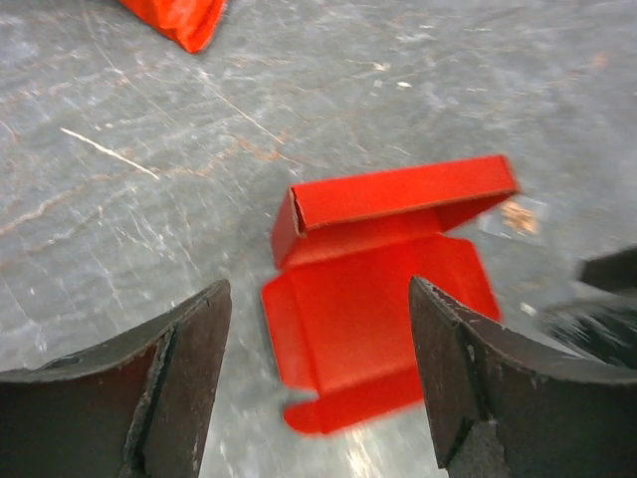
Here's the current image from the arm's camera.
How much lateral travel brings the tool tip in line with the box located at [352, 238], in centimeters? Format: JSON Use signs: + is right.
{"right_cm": 2.2}
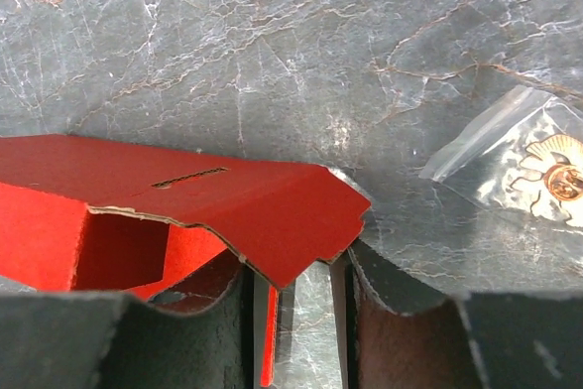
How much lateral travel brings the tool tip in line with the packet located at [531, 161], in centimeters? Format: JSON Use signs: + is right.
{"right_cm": 7.6}
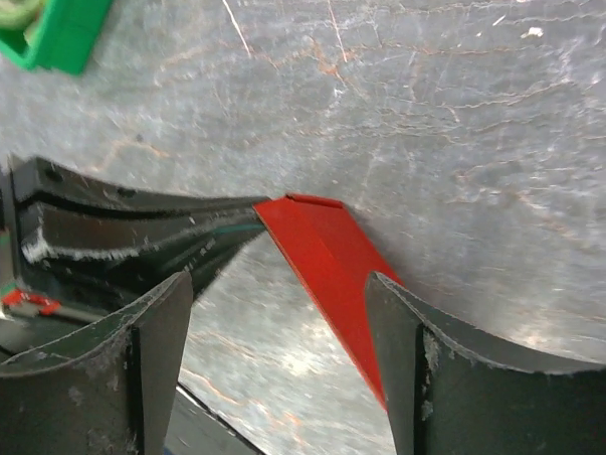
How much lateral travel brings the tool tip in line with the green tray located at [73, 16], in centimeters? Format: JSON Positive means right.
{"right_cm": -20.6}
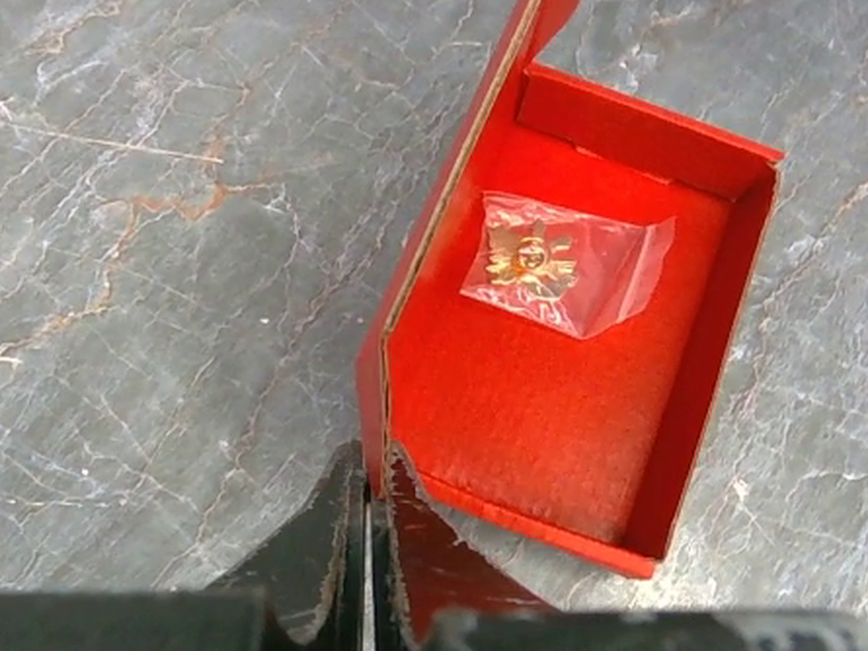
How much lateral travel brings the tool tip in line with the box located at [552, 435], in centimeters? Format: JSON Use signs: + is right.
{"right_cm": 5.2}
